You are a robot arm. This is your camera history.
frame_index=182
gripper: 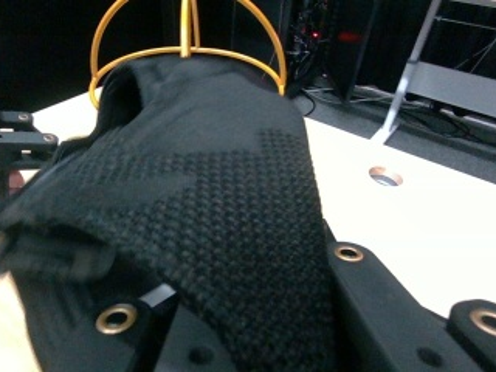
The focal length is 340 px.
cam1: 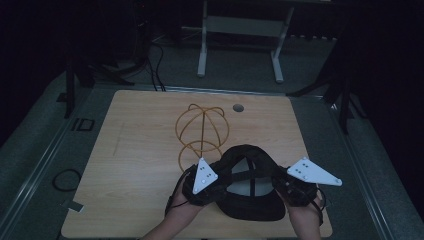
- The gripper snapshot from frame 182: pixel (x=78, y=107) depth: 59.5 centimetres.
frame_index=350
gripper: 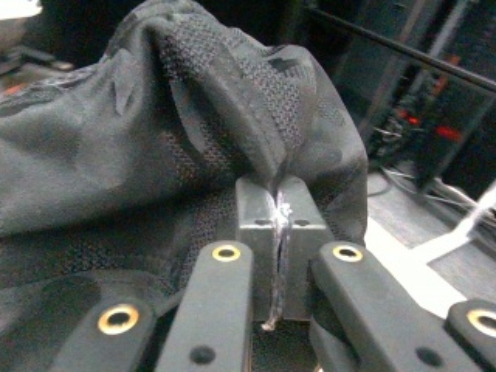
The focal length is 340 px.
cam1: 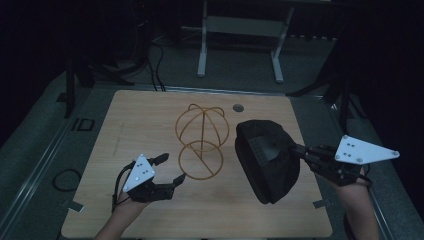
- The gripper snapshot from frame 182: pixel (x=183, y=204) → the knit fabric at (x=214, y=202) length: 0.6 centimetres.
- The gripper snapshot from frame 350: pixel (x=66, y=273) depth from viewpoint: 11.8 centimetres.
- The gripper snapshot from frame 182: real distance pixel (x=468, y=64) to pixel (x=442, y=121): 40.8 centimetres.
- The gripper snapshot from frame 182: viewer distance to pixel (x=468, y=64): 164.6 centimetres.
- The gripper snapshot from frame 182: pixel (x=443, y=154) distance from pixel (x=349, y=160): 145.5 centimetres.
